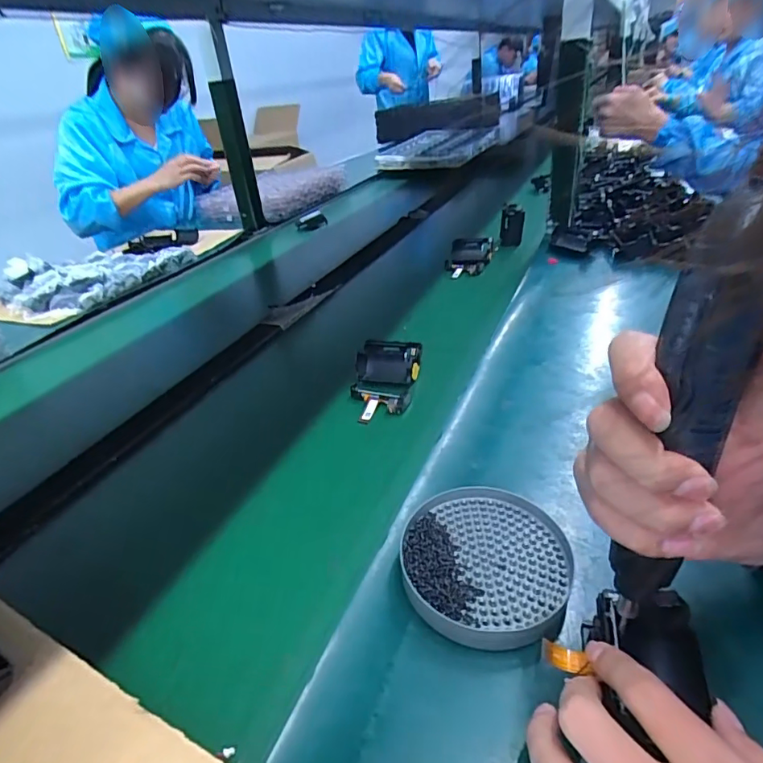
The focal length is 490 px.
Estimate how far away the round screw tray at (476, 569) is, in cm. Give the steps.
Endpoints: (400, 569), (574, 569)
Actual span ~ 12.0 cm
Apparent span = 574 - 400 = 174 px
Depth = focal length * actual span / apparent span = 490 * 12.0 / 174 = 33.8 cm
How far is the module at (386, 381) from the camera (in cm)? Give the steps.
Endpoints: (367, 340), (367, 423)
Actual span ~ 9.3 cm
Apparent span = 423 - 340 = 83 px
Depth = focal length * actual span / apparent span = 490 * 9.3 / 83 = 54.9 cm
